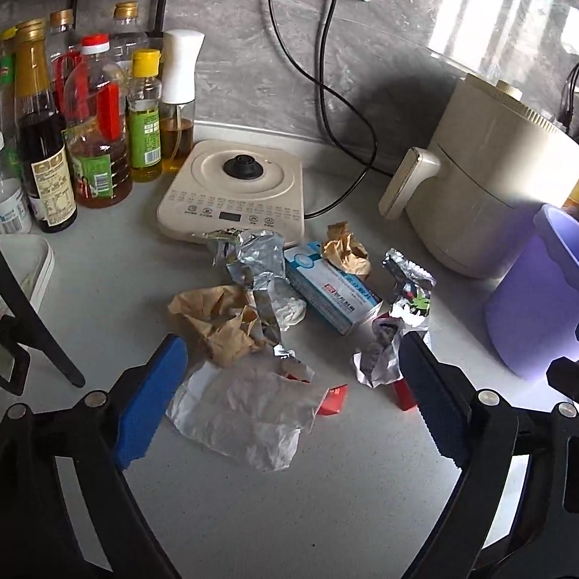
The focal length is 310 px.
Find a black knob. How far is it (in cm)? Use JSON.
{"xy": [243, 168], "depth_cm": 40.3}
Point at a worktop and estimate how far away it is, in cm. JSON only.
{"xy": [241, 510], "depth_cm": 16.5}
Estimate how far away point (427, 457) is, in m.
0.22
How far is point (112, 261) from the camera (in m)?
0.29
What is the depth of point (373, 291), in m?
0.32
